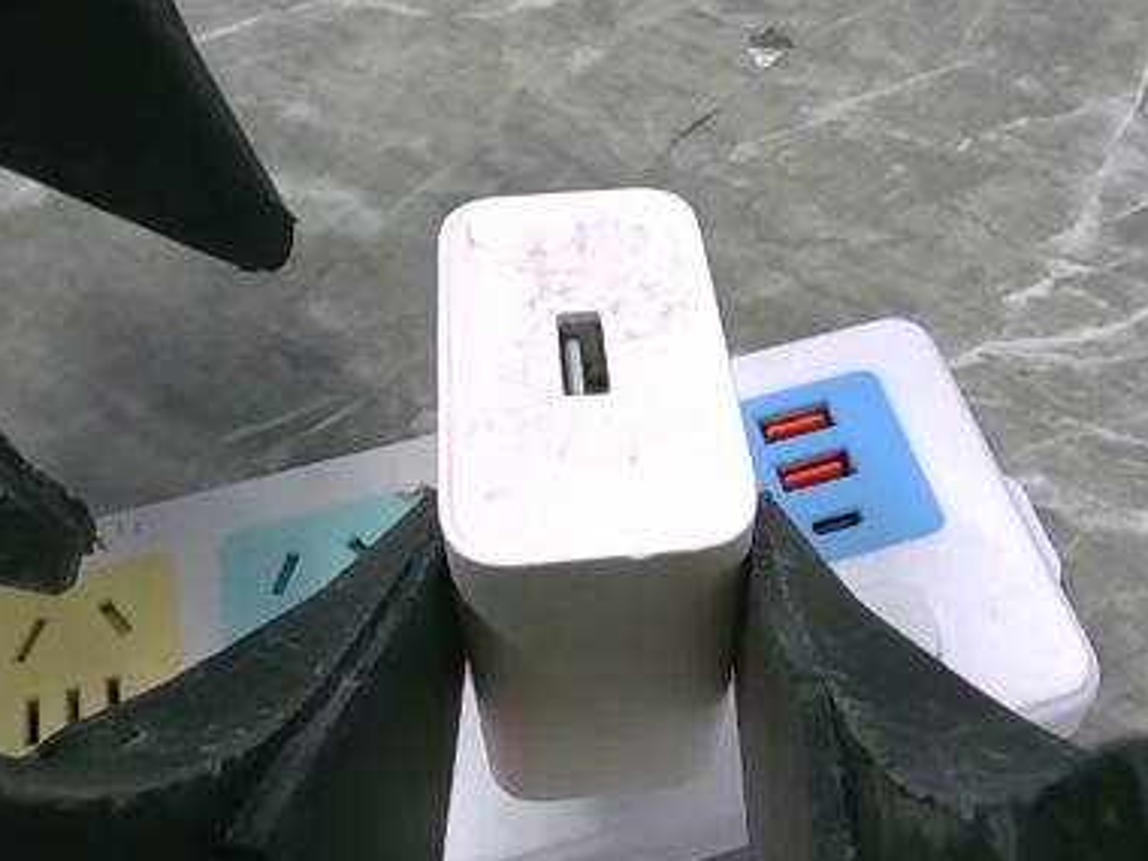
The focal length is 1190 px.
- Width of the white charger plug please.
- The white charger plug: about 3.1 cm.
- how long is the white charger plug actually, not in the image
- 7.7 cm, roughly.
